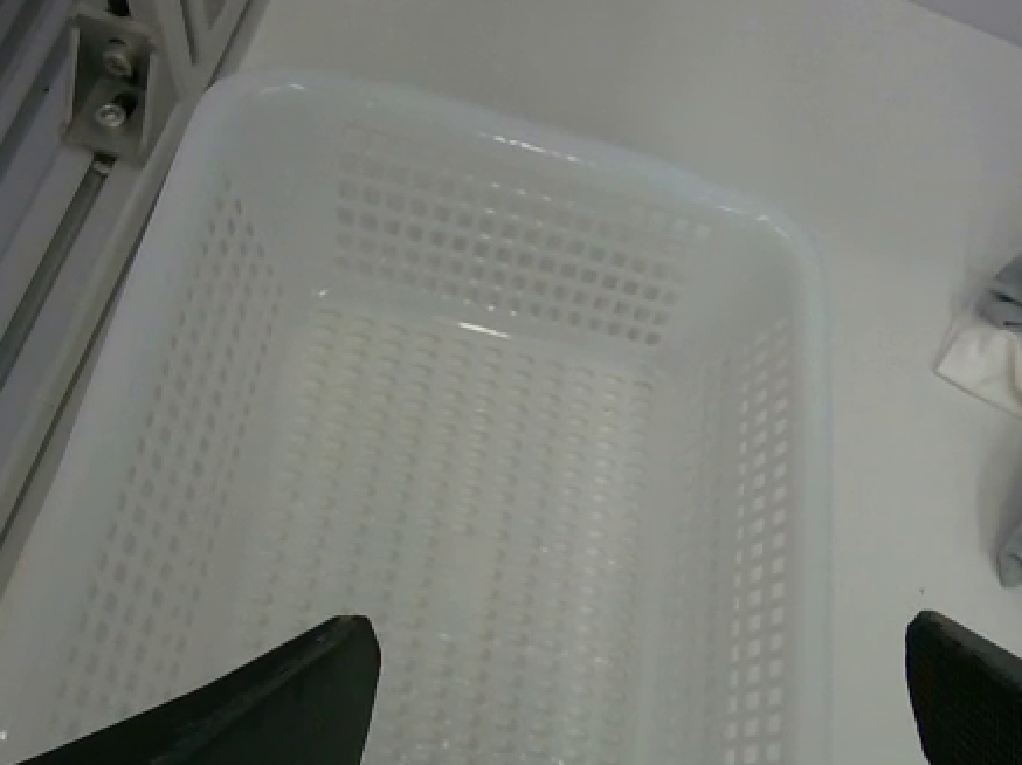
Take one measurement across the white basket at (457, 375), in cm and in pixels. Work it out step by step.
True size ≈ 26.9 cm
Edges: (22, 567), (824, 586)
Size in pixels = √((824 − 22)² + (586 − 567)²) = 802 px
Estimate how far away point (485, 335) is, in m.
0.458
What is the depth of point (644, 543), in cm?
44.4
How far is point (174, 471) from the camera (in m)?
0.336
